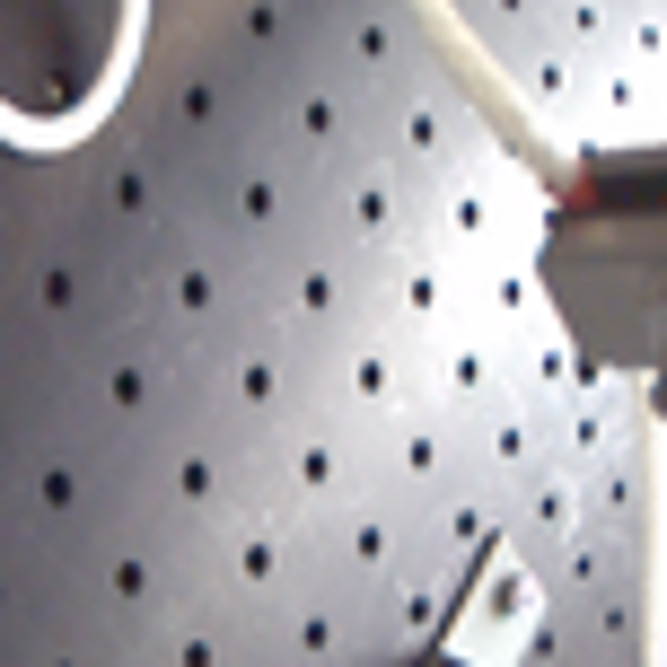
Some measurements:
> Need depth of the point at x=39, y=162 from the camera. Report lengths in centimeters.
20.3 centimeters
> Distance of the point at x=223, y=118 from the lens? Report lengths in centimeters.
22.8 centimeters
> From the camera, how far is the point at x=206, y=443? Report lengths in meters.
0.228 meters
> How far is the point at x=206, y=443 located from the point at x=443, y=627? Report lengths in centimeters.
8.9 centimeters
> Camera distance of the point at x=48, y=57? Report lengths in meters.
0.203 meters
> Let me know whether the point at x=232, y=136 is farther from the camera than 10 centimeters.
yes
